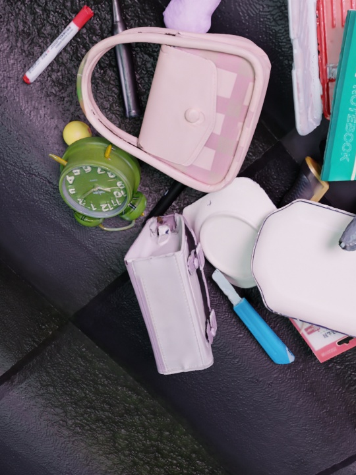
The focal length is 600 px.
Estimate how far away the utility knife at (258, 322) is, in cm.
94.4
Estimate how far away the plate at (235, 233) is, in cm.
87.9
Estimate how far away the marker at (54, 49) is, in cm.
84.3
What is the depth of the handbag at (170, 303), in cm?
89.0
